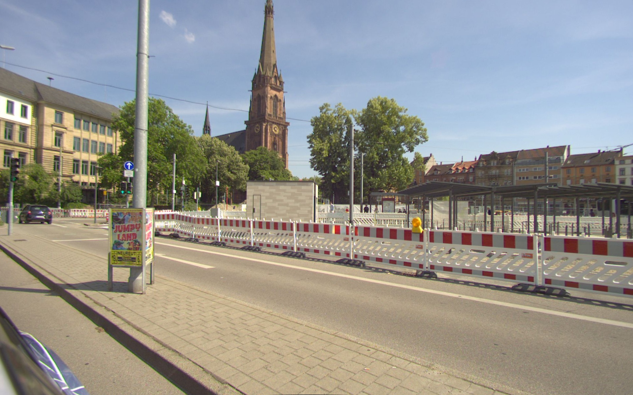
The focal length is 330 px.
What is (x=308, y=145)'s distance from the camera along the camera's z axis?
200 feet

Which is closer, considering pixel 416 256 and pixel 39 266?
pixel 39 266

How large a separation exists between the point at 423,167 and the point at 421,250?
49233mm

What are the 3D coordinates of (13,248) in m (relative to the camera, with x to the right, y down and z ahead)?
(-9.57, 1.62, 10.54)

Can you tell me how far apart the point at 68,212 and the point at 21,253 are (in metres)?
41.9

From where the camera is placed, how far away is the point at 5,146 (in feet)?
177

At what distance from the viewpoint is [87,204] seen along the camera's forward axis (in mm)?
64784

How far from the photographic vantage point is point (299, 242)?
46.6 ft

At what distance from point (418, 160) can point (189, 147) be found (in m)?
41.4

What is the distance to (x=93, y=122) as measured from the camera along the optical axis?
223 ft

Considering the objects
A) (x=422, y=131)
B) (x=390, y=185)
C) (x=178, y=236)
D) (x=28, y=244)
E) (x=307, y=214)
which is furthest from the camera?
(x=390, y=185)

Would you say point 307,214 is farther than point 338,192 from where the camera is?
No

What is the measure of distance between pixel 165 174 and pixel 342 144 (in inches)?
1246

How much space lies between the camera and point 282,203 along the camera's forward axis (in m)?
17.7

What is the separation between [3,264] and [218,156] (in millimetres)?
65977

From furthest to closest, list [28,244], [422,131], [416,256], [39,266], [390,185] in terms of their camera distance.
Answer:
[390,185] → [422,131] → [28,244] → [416,256] → [39,266]

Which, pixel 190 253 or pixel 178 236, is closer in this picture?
pixel 190 253

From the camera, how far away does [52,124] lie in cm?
6007

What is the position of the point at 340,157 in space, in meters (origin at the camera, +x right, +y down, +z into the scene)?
(5.63, -7.34, 63.55)

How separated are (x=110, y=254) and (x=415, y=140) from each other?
53401 mm

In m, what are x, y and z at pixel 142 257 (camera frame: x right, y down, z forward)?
(-4.88, 1.71, 9.51)

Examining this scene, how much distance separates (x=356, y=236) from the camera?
8.98 meters

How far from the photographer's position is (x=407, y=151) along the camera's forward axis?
5772cm
